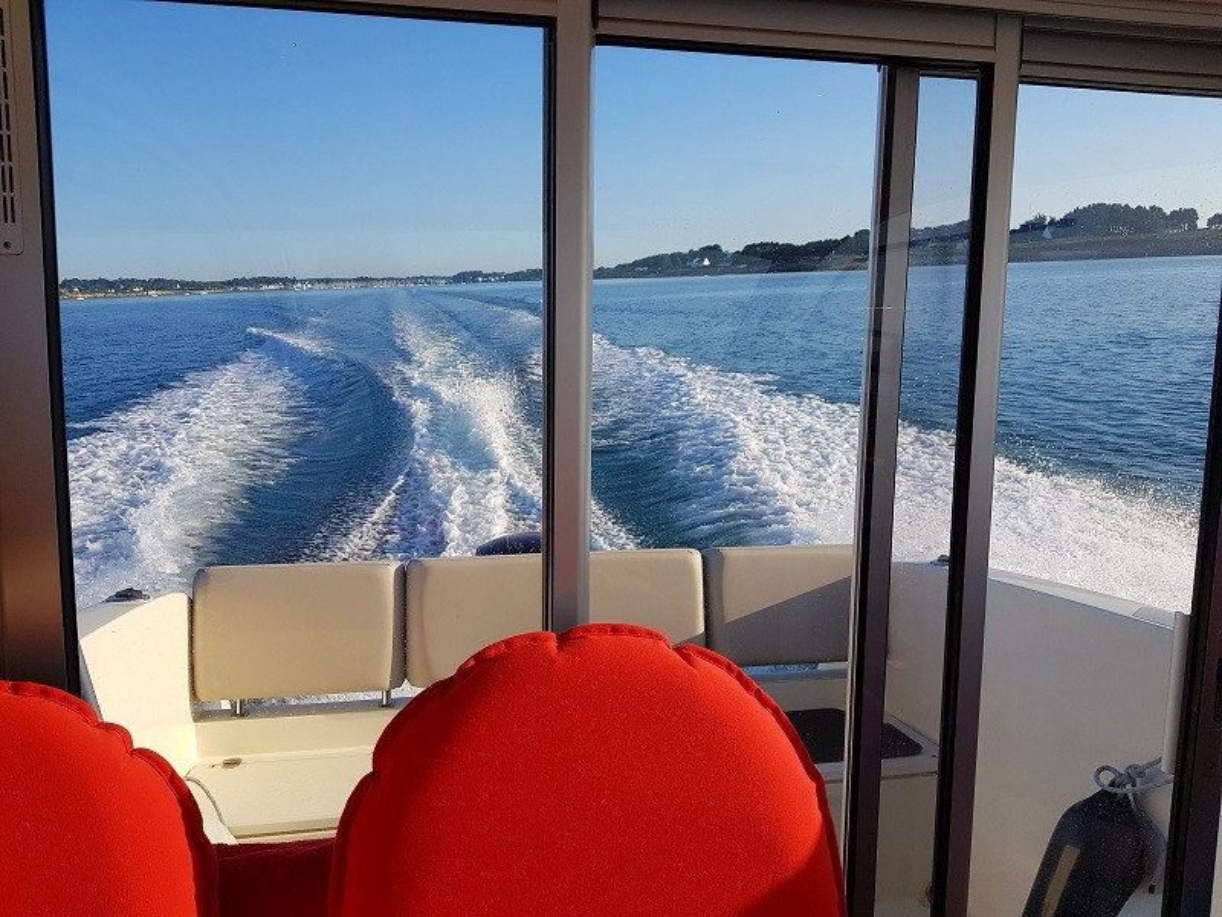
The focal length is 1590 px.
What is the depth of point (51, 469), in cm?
349.7
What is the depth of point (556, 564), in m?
3.778
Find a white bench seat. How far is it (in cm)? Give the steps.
Position in the image: (281, 790)
Endpoints: (188, 781), (368, 771)
Span in pixels = √((368 − 188)² + (781 − 771)²) = 180 px
Real span ≈ 45.0 cm
Depth = focal length × real span / span in pixels = 1590 × 45.0 / 180 = 397.5 cm
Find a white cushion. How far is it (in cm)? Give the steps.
Position in the image: (515, 601)
Endpoints: (408, 616), (698, 583)
Span in pixels = √((698 − 408)² + (616 − 583)²) = 292 px
Real span ≈ 72.3 cm
Depth = focal length × real span / span in pixels = 1590 × 72.3 / 292 = 393.7 cm
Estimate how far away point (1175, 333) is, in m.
4.523
